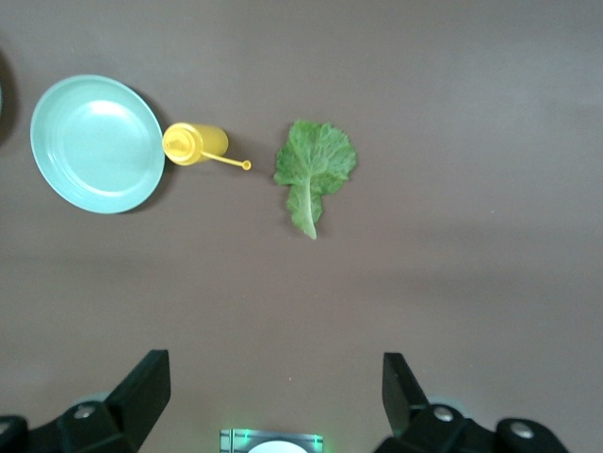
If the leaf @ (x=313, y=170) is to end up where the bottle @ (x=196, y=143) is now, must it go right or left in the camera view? left
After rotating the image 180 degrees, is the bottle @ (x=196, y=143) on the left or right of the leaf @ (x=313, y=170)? right
